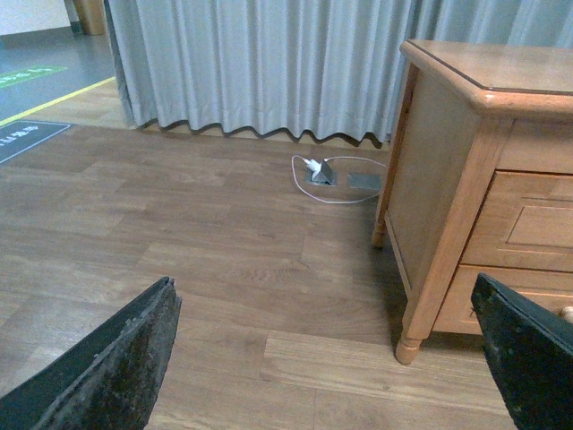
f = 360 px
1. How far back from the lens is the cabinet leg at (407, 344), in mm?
643 mm
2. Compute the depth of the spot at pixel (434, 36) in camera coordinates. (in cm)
128.1 cm
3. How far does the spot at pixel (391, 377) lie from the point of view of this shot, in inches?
25.8 in
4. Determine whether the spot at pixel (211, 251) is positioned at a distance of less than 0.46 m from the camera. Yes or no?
no
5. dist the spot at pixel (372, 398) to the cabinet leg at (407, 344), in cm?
11.4 cm
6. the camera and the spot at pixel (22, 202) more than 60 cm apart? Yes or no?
yes
